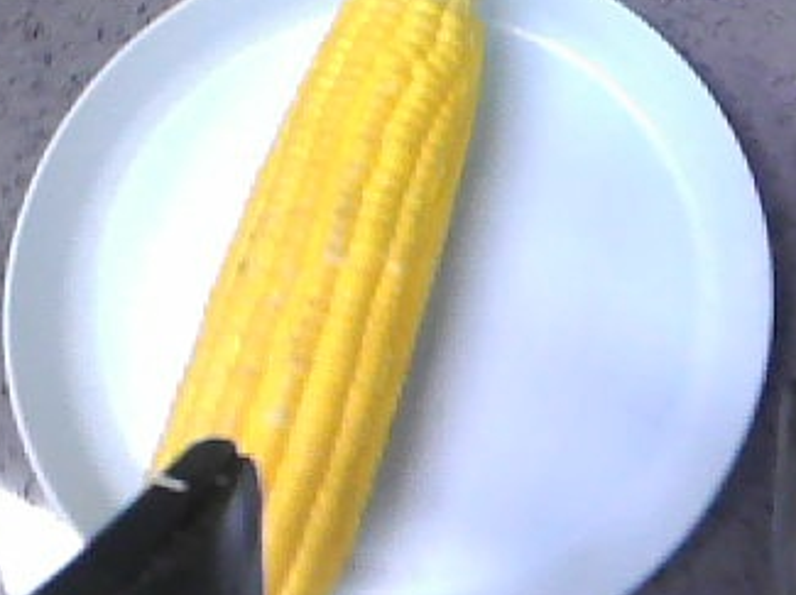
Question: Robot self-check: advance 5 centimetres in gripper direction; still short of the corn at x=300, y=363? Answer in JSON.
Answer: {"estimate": true}

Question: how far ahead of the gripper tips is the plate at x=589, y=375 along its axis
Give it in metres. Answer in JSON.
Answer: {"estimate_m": 0.166}

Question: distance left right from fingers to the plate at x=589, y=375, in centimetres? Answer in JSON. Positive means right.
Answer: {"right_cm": 1.7}

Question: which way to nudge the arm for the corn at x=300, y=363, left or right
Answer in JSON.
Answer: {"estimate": "left"}

